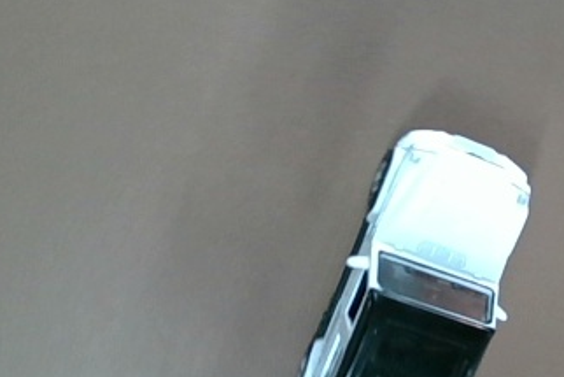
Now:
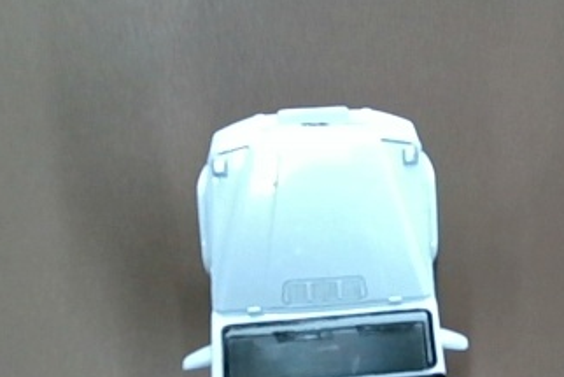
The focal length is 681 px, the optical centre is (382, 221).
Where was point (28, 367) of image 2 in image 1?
[218, 254]
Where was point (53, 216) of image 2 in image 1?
[275, 170]
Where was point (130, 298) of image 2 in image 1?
[298, 238]
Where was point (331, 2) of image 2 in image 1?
[500, 111]
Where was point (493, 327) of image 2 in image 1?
[504, 344]
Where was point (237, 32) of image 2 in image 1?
[435, 105]
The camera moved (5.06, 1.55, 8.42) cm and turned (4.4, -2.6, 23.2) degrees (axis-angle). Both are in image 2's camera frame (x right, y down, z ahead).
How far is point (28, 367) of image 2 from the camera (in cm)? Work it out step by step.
In image 1: (218, 254)
Lens distortion: small
With the camera's turn undone = (218, 254) rotated by (-4.4, 2.6, -23.2) degrees = (285, 361)
Parallax in x = 285 − 28 = 257 px
Pixels from centre = 285 − 382 = -97 px
Depth = (focal length × move right − pixels from centre × move ahead) / parallax = (681 × 5.06 − (-97) × 8.42) / 257 = (3445.86 − (-816.74)) / 257 = 4262.6 / 257 = 16.6 cm
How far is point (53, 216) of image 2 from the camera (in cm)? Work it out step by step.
In image 1: (275, 170)
Lens distortion: small
With the camera's turn undone = (275, 170) rotated by (-4.4, 2.6, -23.2) degrees = (305, 261)
Parallax in x = 305 − 53 = 252 px
Pixels from centre = 305 − 382 = -77 px
Depth = (focal length × move right − pixels from centre × move ahead) / parallax = (681 × 5.06 − (-77) × 8.42) / 252 = (3445.86 − (-648.34)) / 252 = 4094.2 / 252 = 16.2 cm
